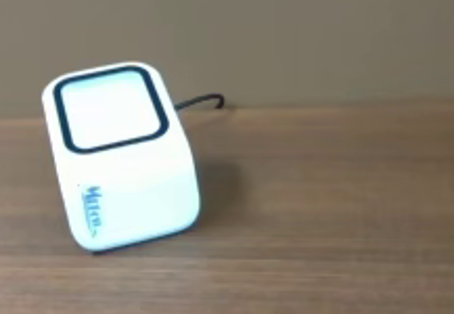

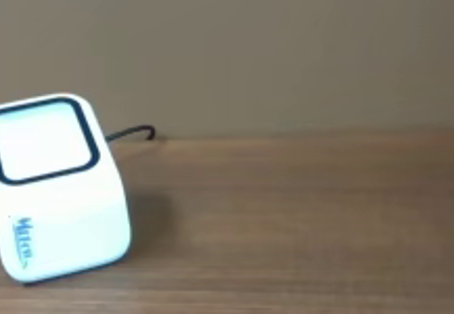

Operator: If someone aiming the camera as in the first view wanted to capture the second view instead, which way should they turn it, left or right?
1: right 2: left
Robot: 1
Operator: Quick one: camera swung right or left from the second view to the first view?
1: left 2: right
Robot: 1
